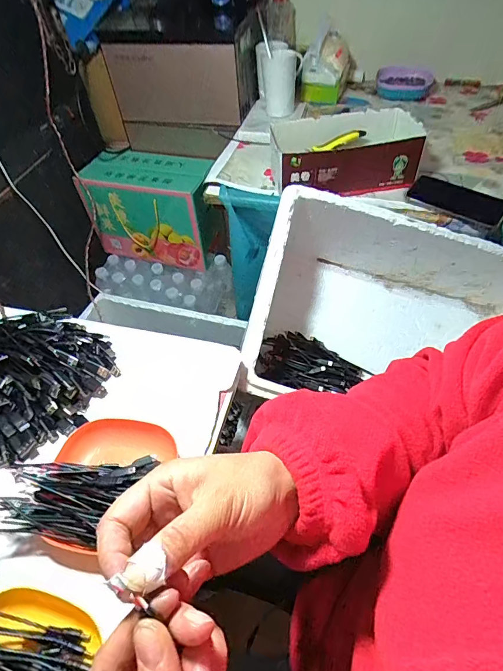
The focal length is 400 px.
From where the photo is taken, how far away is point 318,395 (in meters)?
0.32

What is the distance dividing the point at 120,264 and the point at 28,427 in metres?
0.72

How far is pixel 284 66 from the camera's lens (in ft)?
2.76

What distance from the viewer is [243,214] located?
2.546ft

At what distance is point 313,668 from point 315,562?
184 mm

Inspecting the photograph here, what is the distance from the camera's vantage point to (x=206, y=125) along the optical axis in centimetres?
90.3

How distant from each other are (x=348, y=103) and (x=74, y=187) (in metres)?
0.70

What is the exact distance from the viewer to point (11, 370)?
49.9cm

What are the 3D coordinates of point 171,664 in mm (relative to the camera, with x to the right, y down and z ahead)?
(-37, 152, 183)

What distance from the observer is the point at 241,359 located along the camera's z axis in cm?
56.6

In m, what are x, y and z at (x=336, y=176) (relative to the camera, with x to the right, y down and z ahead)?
(0.149, -0.278, 0.694)

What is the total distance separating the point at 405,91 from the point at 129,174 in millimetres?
698

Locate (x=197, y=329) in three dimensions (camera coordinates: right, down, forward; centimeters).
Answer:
(-13.6, -1.5, 100.0)

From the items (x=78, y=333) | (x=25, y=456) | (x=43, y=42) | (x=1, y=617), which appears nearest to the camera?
(x=1, y=617)

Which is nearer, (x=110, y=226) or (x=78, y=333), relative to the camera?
(x=78, y=333)

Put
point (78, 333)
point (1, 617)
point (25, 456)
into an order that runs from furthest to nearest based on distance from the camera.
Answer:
1. point (78, 333)
2. point (25, 456)
3. point (1, 617)

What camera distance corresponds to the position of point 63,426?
49.6 cm

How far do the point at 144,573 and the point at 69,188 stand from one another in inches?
39.31

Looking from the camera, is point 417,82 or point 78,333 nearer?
point 78,333

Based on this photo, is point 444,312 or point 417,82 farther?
point 417,82

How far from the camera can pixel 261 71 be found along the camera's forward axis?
2.875 ft

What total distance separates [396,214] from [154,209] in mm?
572

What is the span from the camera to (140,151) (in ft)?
3.37
